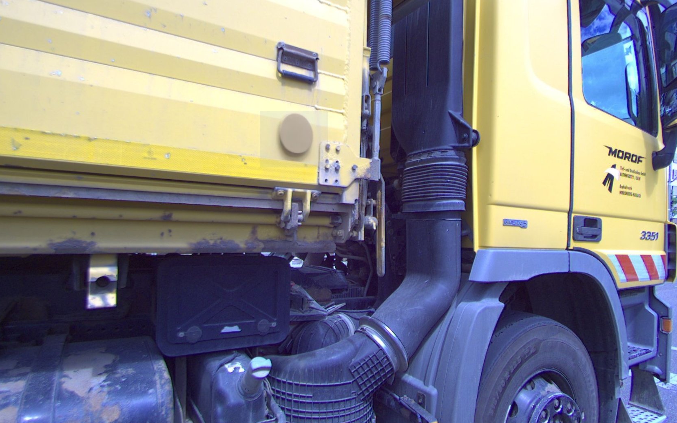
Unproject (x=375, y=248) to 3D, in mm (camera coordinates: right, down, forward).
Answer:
(205, 198, 2229)

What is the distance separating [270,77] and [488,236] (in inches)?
40.1

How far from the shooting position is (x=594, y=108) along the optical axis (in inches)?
81.4

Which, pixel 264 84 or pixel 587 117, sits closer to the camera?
pixel 264 84

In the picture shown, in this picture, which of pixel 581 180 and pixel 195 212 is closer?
pixel 195 212

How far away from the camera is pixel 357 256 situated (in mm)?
2614

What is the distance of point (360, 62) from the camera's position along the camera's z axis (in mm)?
1286

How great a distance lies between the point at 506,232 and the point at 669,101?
1.40 meters

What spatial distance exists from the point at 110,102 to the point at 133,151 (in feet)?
0.49

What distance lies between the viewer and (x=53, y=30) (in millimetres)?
1127

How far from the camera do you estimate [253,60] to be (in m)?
1.14

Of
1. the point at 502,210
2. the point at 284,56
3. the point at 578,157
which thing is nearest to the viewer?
the point at 284,56

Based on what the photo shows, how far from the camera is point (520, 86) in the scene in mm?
1574

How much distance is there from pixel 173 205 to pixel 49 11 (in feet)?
2.09

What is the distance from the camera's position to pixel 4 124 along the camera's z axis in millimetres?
1051

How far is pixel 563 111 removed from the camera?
70.5 inches

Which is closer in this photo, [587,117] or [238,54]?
[238,54]

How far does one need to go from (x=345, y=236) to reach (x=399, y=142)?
916 mm

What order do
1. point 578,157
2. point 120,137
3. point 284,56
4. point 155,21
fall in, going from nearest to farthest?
point 155,21 → point 284,56 → point 120,137 → point 578,157

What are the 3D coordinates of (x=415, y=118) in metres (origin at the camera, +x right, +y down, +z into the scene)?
(0.36, -0.42, 1.89)

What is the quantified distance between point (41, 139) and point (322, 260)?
2350 mm

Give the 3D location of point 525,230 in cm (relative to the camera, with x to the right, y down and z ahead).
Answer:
(82, 8, 177)

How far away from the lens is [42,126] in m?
1.10
